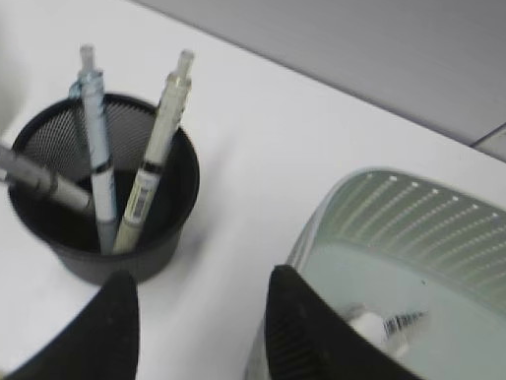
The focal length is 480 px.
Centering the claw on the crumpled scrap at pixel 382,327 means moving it 11.3 centimetres to the right and 12.3 centimetres down.
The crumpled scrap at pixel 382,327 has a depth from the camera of 30.5 centimetres.
